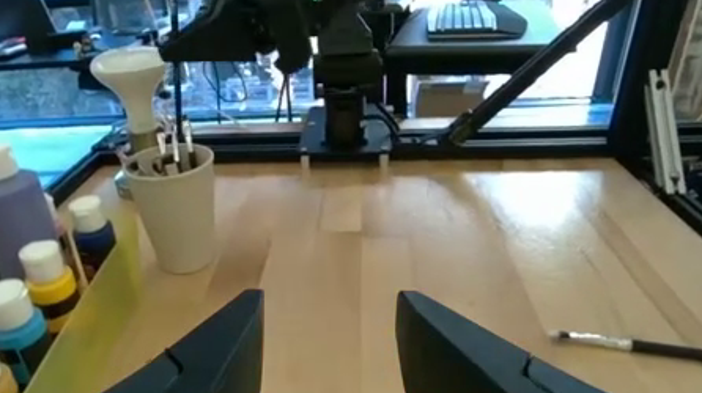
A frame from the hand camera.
[INFO] left or right from the gripper to the grey-beige cup: Left.
[INFO] sideways alignment to the tall purple bottle: Left 8.3 inches.
[INFO] forward reach from the jaw tips to the grey-beige cup: 13.1 inches.
